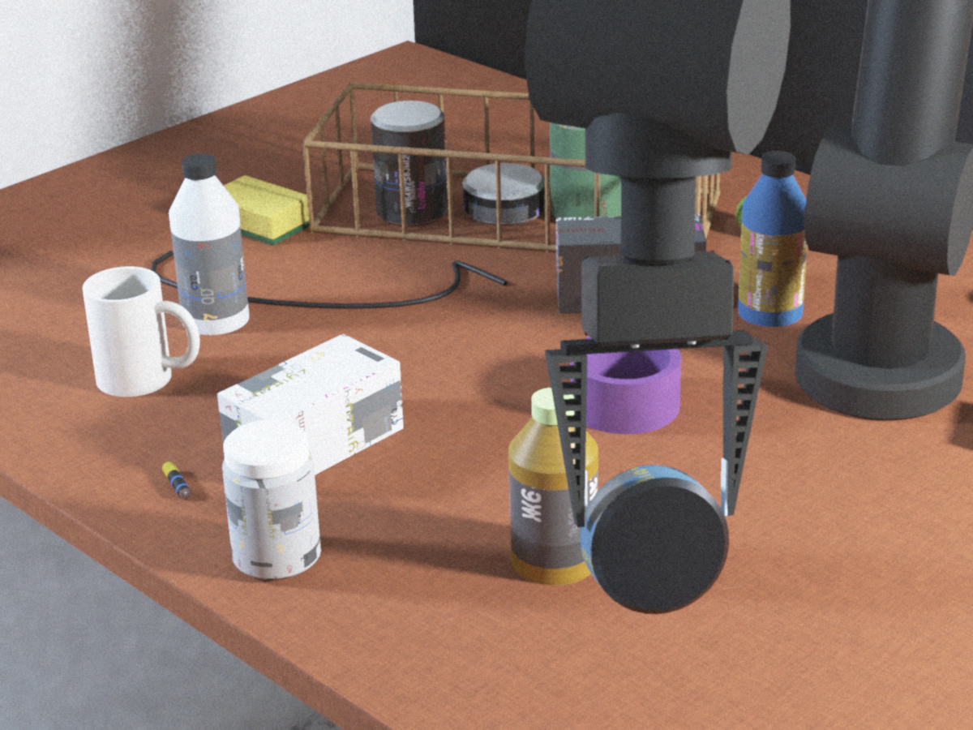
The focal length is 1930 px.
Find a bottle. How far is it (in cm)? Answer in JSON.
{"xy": [773, 246], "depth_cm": 171.8}
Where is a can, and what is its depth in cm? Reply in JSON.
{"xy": [514, 194], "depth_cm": 194.0}
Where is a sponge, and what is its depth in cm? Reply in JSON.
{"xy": [268, 210], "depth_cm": 192.5}
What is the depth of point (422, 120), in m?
1.917
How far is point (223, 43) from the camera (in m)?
2.220
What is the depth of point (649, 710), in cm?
130.0
